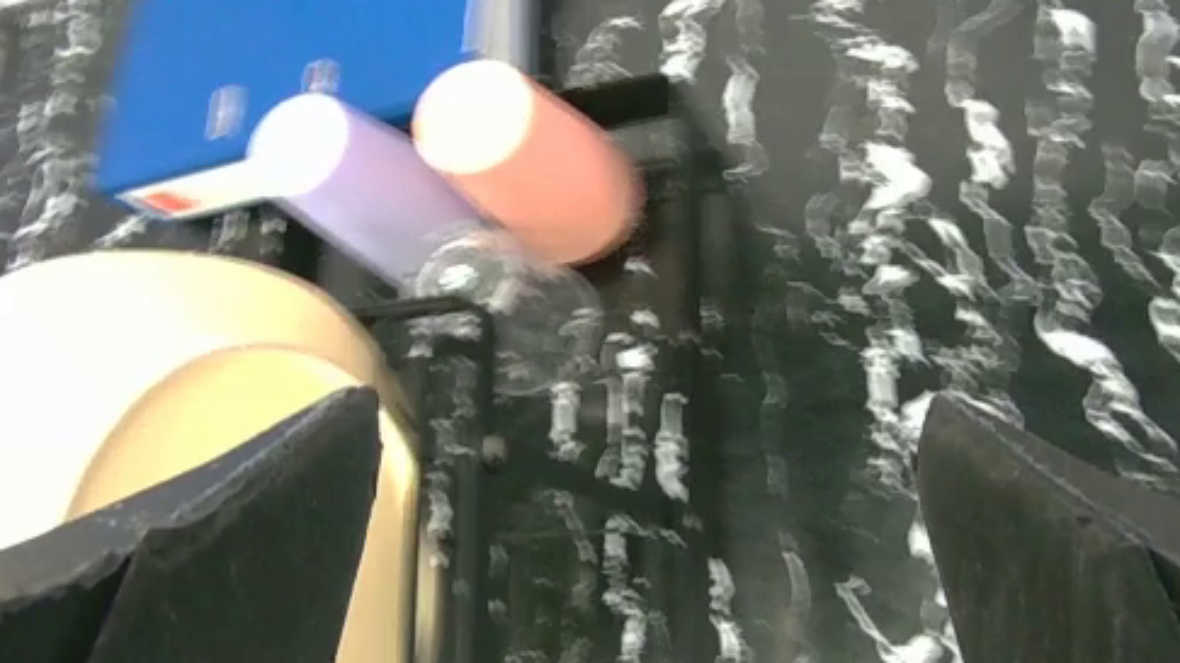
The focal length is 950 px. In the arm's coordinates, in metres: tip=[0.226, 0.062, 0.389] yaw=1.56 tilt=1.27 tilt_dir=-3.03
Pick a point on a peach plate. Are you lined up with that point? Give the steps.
Peach plate: pixel (176, 448)
Spot straight below the gripper: (927, 579)
Gap right in the picture ≈ -0.147 m
Gap up in the picture ≈ 0.015 m
Picture right, in the arm's axes = (cos(yaw), sin(yaw)) = (cos(1.56), sin(1.56)) = (0.011, 1.000)
Picture up, in the arm's axes = (-sin(yaw), cos(yaw)) = (-1.000, 0.011)
Move = gap right × picture right + gap up × picture up = -0.147 × (0.011, 1.000) + 0.015 × (-1.000, 0.011) = (-0.017, -0.147) m
New position = tip + move = (0.226, 0.062) + (-0.017, -0.147) = (0.209, -0.085) m
Length of the move = √((-0.017)² + (-0.147)²) = 0.148 m
Lined up (within 0.02 m)? 0.148 ≥ 0.02, so no
